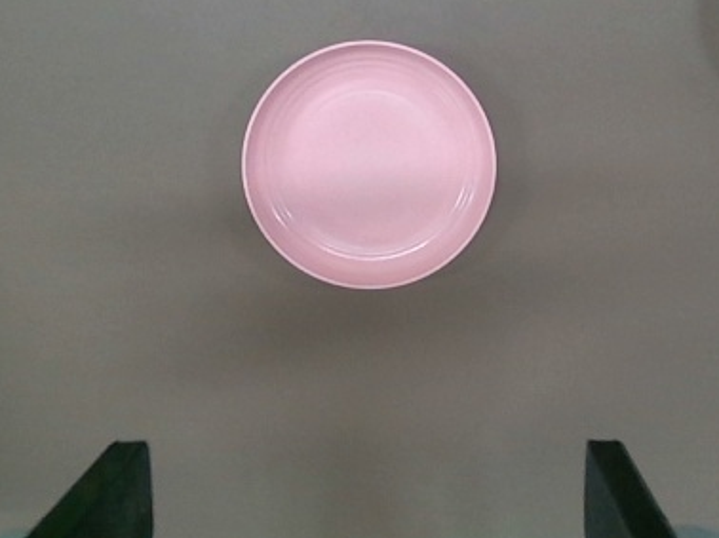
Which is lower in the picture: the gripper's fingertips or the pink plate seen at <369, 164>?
the gripper's fingertips

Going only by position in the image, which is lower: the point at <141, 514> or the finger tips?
the point at <141, 514>

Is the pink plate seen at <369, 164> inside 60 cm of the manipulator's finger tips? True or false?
true

